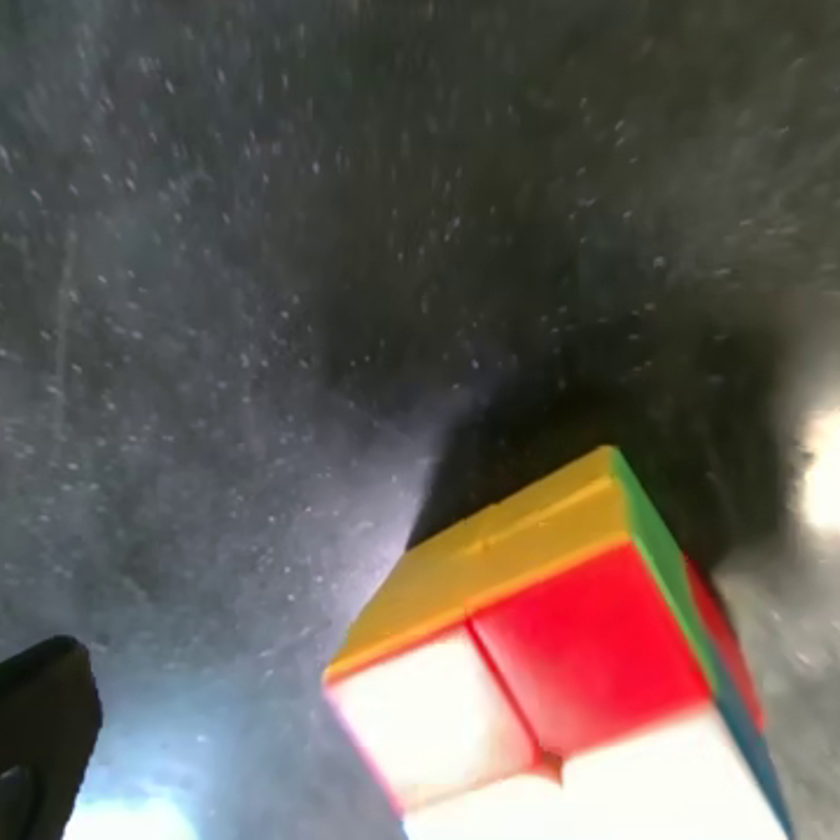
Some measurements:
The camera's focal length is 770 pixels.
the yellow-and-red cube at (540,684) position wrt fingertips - Right by 0.4 inches; down by 0.4 inches; forward by 0.2 inches.
